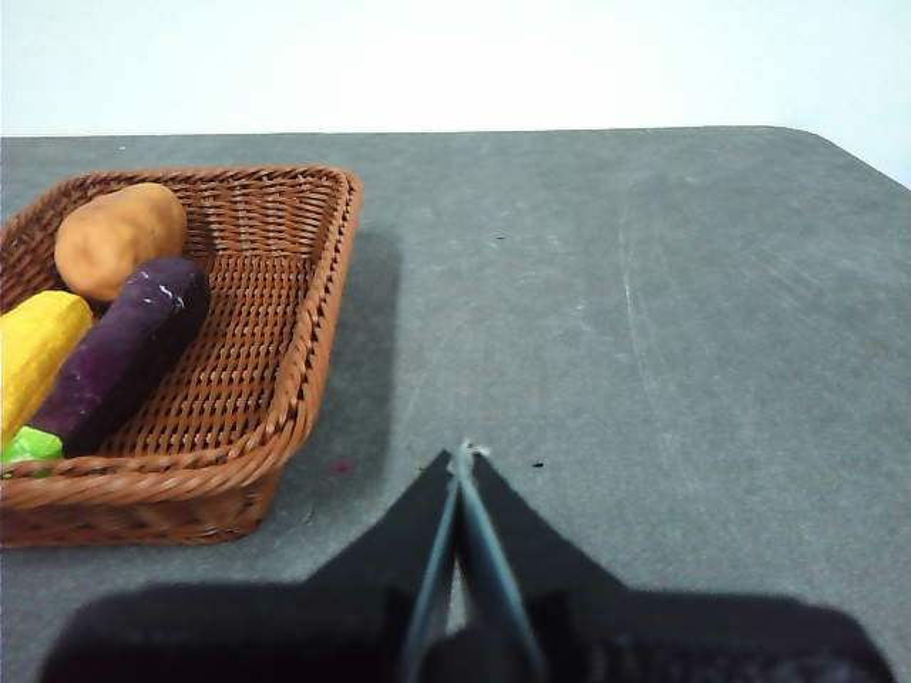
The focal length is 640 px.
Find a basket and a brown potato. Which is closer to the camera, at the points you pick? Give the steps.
Basket: at (308, 355), depth ≈ 26.2 cm
Brown potato: at (121, 239), depth ≈ 33.9 cm
Comparison: 26.2 < 33.9
Answer: basket
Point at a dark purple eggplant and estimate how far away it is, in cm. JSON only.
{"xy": [121, 355], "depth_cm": 27.7}
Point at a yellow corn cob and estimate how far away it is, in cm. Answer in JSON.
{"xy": [33, 355], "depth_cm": 27.1}
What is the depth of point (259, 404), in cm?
31.0
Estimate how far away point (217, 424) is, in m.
0.298
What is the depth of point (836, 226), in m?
0.498
